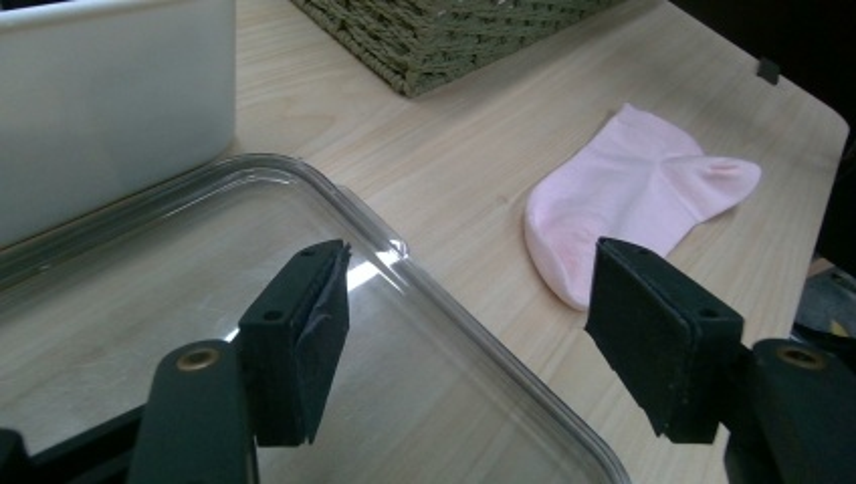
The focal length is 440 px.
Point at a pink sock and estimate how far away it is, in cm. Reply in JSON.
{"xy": [640, 186], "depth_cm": 25.9}
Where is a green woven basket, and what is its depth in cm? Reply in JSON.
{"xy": [422, 41], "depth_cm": 21.3}
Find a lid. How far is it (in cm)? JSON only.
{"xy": [138, 283], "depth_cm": 14.6}
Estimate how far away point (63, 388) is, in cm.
12.4
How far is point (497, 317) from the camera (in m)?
0.180
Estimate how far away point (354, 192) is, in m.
0.195
